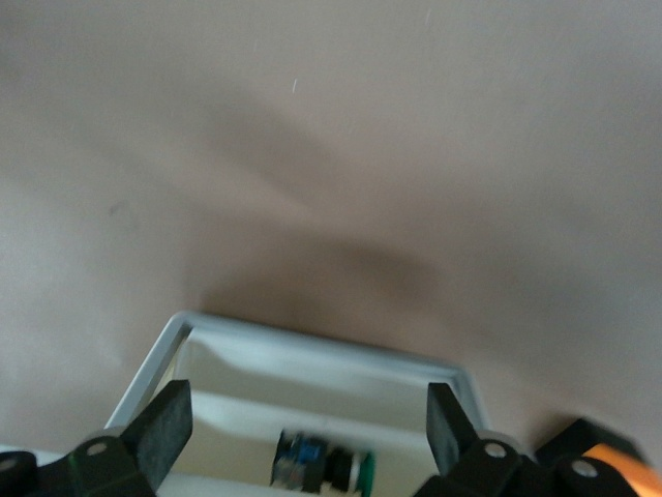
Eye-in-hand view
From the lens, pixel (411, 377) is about 37.4 centimeters away.
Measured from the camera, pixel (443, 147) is 28.6 centimeters away.
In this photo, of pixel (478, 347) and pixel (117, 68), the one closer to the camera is pixel (117, 68).
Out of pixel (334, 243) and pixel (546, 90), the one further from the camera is pixel (334, 243).
